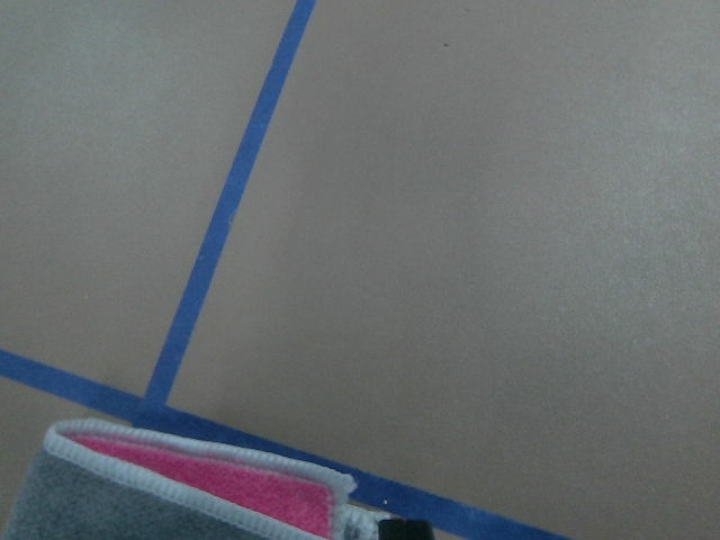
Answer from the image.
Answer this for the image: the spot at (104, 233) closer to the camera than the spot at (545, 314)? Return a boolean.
false
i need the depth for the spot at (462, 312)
Its depth is about 19.2 cm.
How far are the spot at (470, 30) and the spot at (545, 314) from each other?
The distance is about 13.3 cm.
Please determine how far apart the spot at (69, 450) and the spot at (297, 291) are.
Looks like 9.5 cm.
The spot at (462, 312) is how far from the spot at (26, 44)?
It comes to 27.8 cm.
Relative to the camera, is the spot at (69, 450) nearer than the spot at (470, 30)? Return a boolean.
true
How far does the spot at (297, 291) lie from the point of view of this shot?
I'd estimate 20.7 cm.
